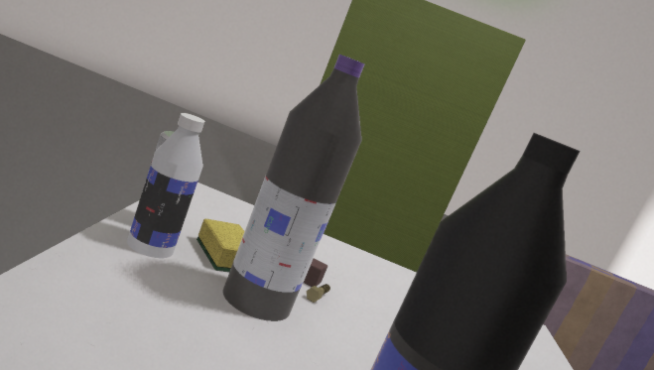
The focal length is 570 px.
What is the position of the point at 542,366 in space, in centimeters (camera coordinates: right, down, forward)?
(32.0, 27.0, 85.9)

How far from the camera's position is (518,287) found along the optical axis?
347 mm

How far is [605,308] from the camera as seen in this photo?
214.5cm

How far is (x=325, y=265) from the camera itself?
82.0cm

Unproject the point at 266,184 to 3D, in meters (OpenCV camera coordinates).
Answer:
(-0.069, -0.001, 0.646)

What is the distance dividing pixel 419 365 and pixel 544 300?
8.8 centimetres

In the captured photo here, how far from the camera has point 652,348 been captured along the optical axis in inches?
84.92

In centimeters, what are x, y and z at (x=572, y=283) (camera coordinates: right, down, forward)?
(90.0, 36.2, 213.8)

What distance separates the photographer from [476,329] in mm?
355

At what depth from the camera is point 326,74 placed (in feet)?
8.676

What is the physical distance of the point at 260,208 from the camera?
646 mm

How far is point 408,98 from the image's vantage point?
103.57 inches

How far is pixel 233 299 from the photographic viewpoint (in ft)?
2.176

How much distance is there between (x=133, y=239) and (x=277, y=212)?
201mm

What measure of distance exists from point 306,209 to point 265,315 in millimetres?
138
